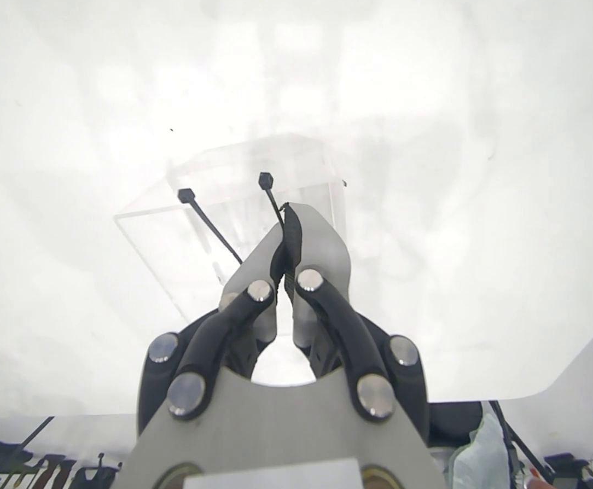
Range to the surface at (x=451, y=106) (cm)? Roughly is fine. The surface at (x=451, y=106) sits about 10 cm away.
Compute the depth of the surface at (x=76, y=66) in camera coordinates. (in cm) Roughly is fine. About 10 cm from the camera.
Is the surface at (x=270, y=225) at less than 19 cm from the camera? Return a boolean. true
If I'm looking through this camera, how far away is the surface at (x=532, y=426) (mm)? Maybe 2150 mm.
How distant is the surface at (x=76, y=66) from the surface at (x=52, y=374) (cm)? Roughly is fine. My estimate is 35 cm.
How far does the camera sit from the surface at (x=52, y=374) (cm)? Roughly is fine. Its depth is about 30 cm.
